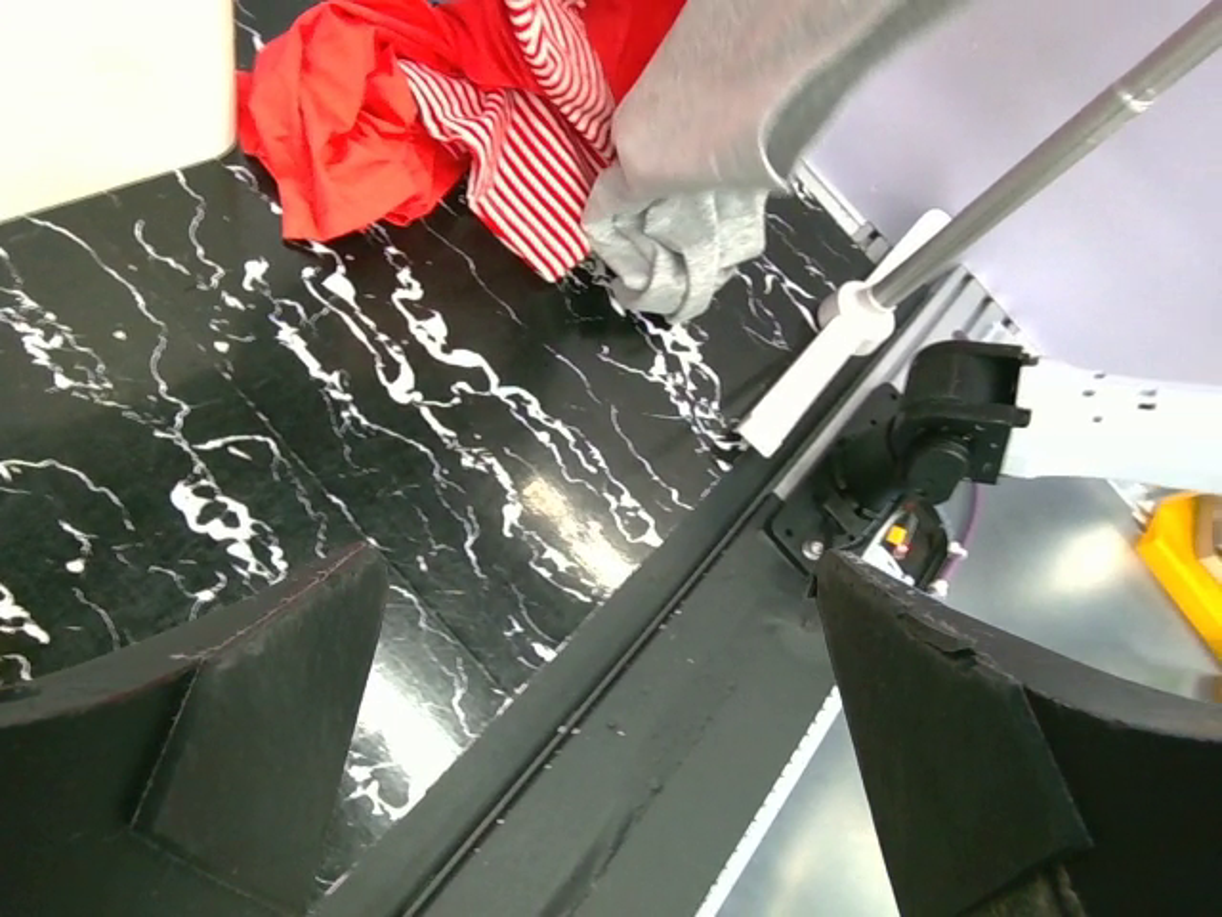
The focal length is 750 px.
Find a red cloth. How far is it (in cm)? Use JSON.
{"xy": [329, 115], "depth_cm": 44.1}
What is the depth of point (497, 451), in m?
0.47
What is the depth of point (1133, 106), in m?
0.41
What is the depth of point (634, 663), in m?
0.45
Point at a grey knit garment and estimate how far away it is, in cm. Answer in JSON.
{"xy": [697, 172], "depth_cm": 40.5}
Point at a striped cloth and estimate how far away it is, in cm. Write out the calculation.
Position in the image: (541, 148)
Edge pixels: (470, 176), (610, 93)
Span in the image = √((610 - 470)² + (176 - 93)²) = 163 px
True span ≈ 10.7 cm
Distance = focal length · true span / span in the image = 750 · 10.7 / 163 = 49.2 cm
